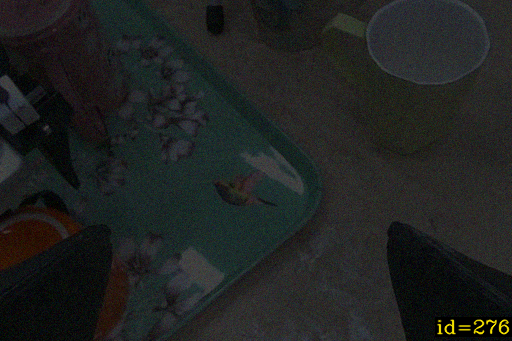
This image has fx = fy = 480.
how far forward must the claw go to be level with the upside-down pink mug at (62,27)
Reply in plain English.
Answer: Looking down the gripper's axis, the fingertips are behind the upside-down pink mug at (62,27) by 25.9 cm.
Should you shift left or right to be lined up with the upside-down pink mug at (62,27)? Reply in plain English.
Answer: Aligning the TCP with the upside-down pink mug at (62,27) requires a shift to the left.
